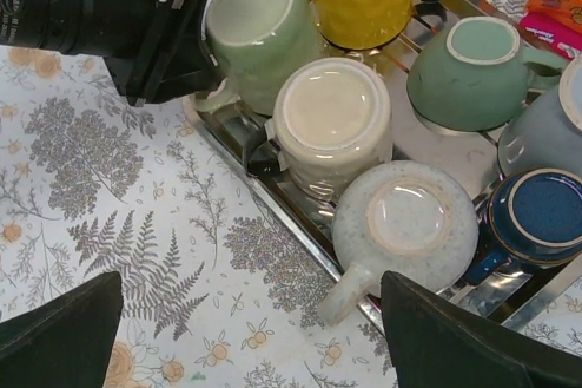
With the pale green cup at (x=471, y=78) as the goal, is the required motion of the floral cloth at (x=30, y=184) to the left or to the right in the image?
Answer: Right
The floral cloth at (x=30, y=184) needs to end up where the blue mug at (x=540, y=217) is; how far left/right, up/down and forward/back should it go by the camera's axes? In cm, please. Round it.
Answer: Right by 40 centimetres, down by 4 centimetres, back by 19 centimetres
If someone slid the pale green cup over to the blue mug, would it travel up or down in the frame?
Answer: Down
